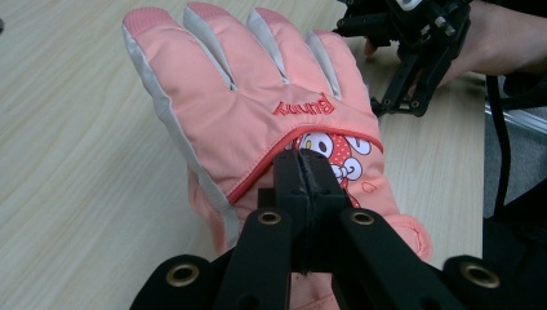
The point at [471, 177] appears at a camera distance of 26.9 cm.
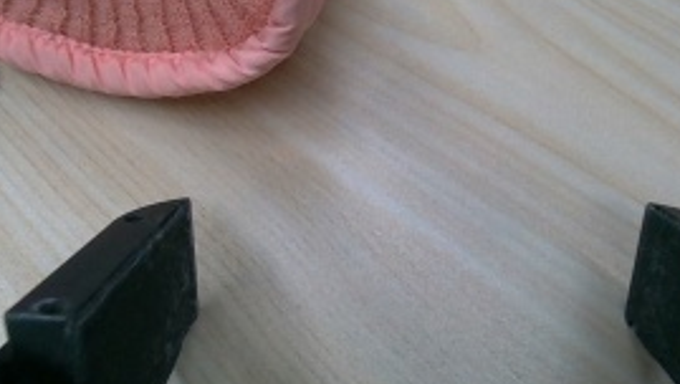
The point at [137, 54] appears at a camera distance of 11.2 cm.
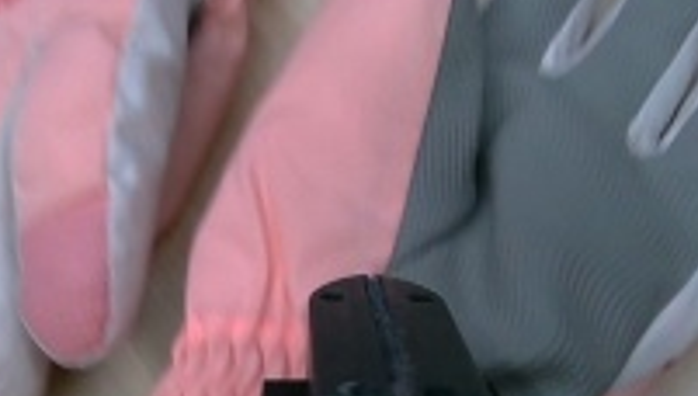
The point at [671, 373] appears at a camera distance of 16.2 cm.
